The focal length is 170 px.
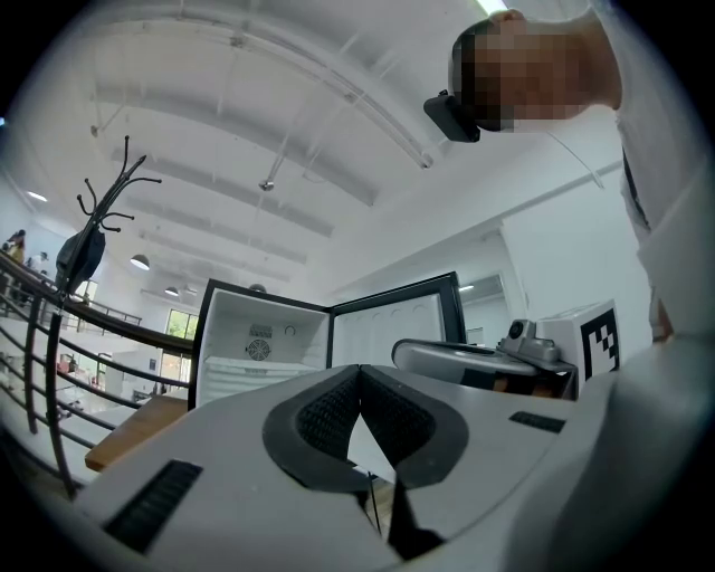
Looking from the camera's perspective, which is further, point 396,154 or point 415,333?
point 396,154

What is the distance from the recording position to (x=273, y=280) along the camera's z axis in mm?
5982

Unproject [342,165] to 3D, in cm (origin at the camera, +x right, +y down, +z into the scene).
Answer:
(-30.0, -218.9, 273.9)

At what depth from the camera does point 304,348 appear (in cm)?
71.1

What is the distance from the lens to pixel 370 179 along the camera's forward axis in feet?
9.830

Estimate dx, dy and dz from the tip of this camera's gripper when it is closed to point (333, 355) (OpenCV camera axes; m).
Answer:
(-0.096, 0.197, 0.451)

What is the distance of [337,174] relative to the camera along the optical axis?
2.918 meters

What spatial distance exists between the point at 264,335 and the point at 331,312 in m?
0.361

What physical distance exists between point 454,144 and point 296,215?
360.4 centimetres

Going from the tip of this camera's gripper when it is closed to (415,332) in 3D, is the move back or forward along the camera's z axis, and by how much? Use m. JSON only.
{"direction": "forward", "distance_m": 0.246}

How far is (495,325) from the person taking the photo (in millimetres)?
2839

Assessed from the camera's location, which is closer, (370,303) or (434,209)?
(370,303)

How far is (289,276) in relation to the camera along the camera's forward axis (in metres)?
6.040

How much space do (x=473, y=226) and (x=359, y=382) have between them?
2347mm

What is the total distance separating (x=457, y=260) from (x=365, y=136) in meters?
2.730

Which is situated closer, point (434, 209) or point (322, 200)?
point (434, 209)

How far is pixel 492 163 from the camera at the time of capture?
5.292 feet

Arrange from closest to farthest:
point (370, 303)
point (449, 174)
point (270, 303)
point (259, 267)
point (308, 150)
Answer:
point (370, 303) → point (270, 303) → point (449, 174) → point (308, 150) → point (259, 267)

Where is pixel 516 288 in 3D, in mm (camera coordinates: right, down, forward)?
(2657, 74, 2237)

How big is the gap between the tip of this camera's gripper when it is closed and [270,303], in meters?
0.558

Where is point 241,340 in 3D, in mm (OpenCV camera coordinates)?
(-506, 242, 630)

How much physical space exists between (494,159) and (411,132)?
1.262 metres

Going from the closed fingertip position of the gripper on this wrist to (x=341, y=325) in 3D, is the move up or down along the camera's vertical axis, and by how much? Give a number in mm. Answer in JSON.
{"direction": "down", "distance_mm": 87}

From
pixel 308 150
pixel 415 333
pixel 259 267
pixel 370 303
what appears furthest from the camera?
pixel 259 267

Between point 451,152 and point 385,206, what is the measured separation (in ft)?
5.019

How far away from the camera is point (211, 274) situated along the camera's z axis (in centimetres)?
496.8

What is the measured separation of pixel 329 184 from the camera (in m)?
3.086
